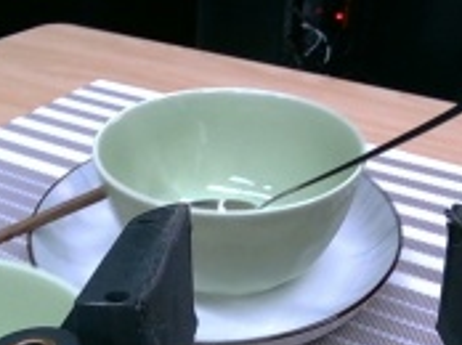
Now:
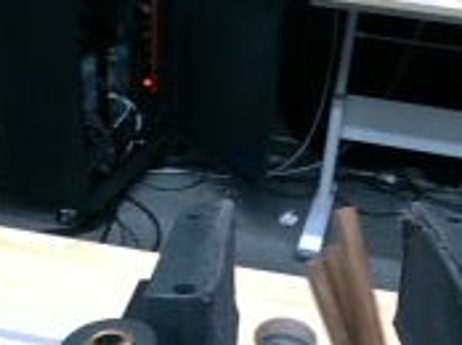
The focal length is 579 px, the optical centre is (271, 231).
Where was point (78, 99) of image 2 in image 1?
[280, 14]
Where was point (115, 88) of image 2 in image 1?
[309, 19]
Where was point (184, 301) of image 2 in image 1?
on the gripper
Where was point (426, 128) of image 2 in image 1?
out of view
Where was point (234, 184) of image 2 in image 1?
hidden
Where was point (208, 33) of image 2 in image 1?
out of view
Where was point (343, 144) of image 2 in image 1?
out of view
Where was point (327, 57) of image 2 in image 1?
out of view
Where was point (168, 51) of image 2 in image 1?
out of view
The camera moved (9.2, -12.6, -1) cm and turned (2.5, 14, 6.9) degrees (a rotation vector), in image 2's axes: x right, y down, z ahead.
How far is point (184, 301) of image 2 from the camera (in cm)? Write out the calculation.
Match in image 1: it moves with the camera, so can't triangulate
Depth by eye: about 7.6 cm
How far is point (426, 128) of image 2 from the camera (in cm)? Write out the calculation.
Match in image 1: out of view, so can't triangulate
Depth by eye: about 178.7 cm
